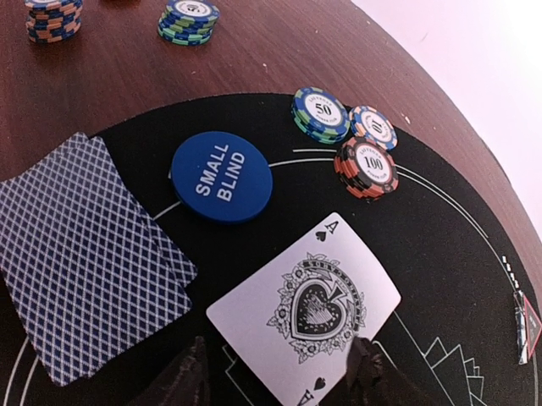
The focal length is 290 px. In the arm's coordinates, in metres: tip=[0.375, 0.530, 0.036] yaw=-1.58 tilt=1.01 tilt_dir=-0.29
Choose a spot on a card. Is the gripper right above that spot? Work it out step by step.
Card: pixel (290, 320)
Going straight down, the gripper lands at: (266, 354)
Error right in the image ≈ 0.011 m
Error up in the image ≈ 0.014 m
Image right, in the arm's axes = (cos(yaw), sin(yaw)) = (cos(-1.58), sin(-1.58)) = (-0.009, -1.000)
Image up, in the arm's axes = (-sin(yaw), cos(yaw)) = (1.000, -0.009)
Move = error right × image right + error up × image up = 0.011 × (-0.009, -1.000) + 0.014 × (1.000, -0.009) = (0.014, -0.011) m
New position = tip + move = (0.375, 0.530) + (0.014, -0.011) = (0.389, 0.519) m
Length of the move = √(0.014² + (-0.011)²) = 0.018 m
Lined up (within 0.02 m)? 0.018 < 0.02, so yes
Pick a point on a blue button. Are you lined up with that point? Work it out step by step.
Blue button: pixel (221, 175)
Going straight down, the gripper lands at: (266, 354)
Error right in the image ≈ -0.024 m
Error up in the image ≈ 0.076 m
Image right, in the arm's axes = (cos(yaw), sin(yaw)) = (cos(-1.58), sin(-1.58)) = (-0.009, -1.000)
Image up, in the arm's axes = (-sin(yaw), cos(yaw)) = (1.000, -0.009)
Move = error right × image right + error up × image up = -0.024 × (-0.009, -1.000) + 0.076 × (1.000, -0.009) = (0.076, 0.023) m
New position = tip + move = (0.375, 0.530) + (0.076, 0.023) = (0.451, 0.553) m
Length of the move = √(0.076² + 0.023²) = 0.079 m
Lined up (within 0.02 m)? 0.079 ≥ 0.02, so no
